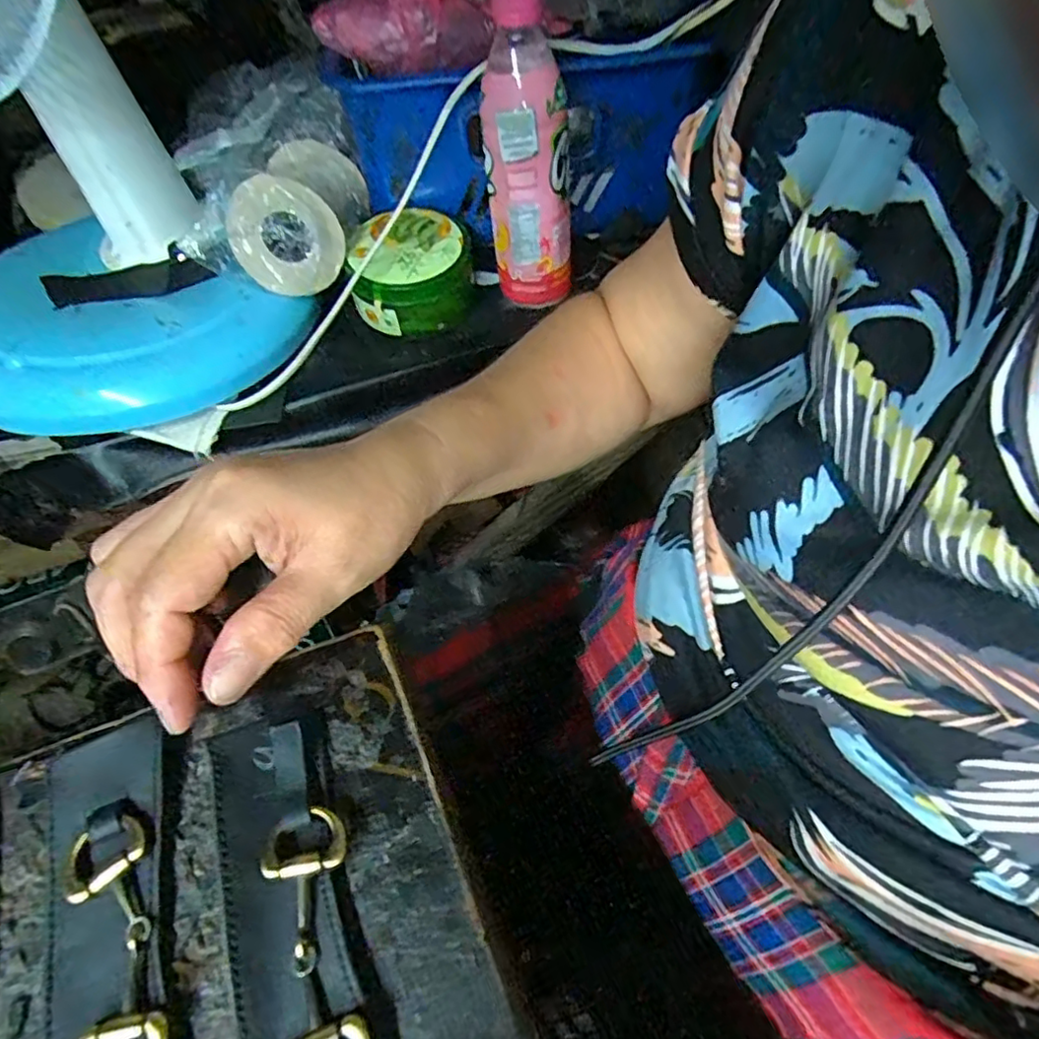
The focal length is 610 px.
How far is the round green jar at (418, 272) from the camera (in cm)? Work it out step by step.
Opposite edges: (409, 207), (409, 337)
Actual size ~ 10.7 cm
Apparent size = 337 - 207 = 130 px
Depth = focal length * actual size / apparent size = 610 * 10.7 / 130 = 50.2 cm
